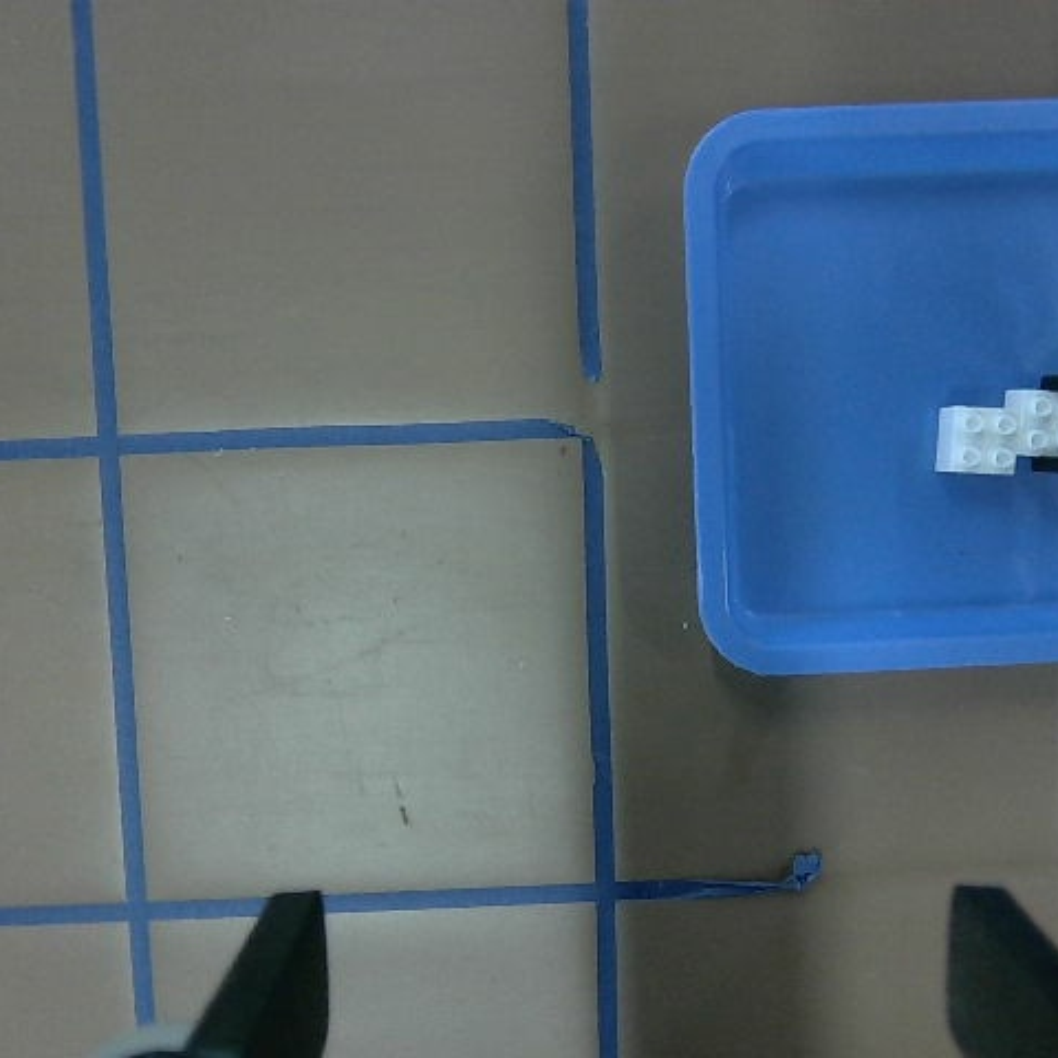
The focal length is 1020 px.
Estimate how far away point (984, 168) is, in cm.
50.4
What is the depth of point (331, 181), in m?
0.502
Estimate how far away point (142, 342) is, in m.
0.505
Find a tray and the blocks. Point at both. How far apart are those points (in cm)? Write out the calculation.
Tray: pixel (737, 441), depth ≈ 51.5 cm
Blocks: pixel (1010, 433), depth ≈ 49.5 cm
Gap across the image ≈ 13.0 cm
Depth gap = 51.5 - 49.5 = 2.0 cm
Straight-line distance = √(gap across the image² + depth gap²) = √(13.0² + 2.0²) = 13.2 cm
